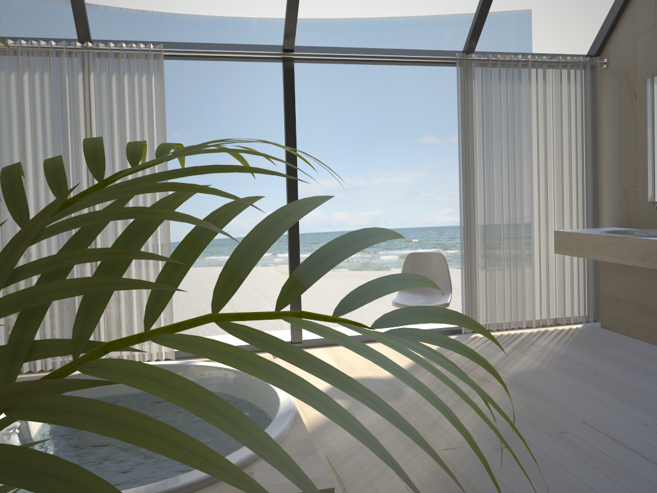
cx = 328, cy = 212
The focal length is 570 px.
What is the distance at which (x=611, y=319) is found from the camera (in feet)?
14.1

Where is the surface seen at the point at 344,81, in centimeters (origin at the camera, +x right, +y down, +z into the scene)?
(40, -331, 1440)

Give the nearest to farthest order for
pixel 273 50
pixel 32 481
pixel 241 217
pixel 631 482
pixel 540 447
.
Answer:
pixel 32 481 → pixel 631 482 → pixel 540 447 → pixel 273 50 → pixel 241 217

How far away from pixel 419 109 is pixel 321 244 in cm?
425

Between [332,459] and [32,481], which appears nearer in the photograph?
[32,481]

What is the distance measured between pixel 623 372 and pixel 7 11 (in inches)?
508

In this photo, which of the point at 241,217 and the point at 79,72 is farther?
the point at 241,217

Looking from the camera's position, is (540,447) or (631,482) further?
(540,447)

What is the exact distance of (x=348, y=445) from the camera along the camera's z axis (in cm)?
247

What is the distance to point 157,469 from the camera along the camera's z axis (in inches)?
89.1

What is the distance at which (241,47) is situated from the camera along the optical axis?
12.9 ft

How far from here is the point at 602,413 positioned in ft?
9.02

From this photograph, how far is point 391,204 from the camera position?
14.5 m

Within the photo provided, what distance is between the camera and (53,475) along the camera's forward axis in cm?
22

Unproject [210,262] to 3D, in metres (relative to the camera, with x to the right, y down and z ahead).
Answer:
(-2.91, 1.23, 13.98)

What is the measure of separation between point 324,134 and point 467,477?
41.4 feet

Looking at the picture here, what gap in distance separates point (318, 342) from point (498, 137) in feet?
6.63

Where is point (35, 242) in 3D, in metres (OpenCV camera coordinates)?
(-0.19, 0.02, 0.37)

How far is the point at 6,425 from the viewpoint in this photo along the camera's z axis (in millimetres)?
517

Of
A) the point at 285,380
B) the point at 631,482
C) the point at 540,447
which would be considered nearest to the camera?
the point at 285,380

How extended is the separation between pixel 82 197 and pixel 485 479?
2142 millimetres

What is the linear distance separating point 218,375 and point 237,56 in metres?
2.07

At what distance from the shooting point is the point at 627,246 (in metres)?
3.57
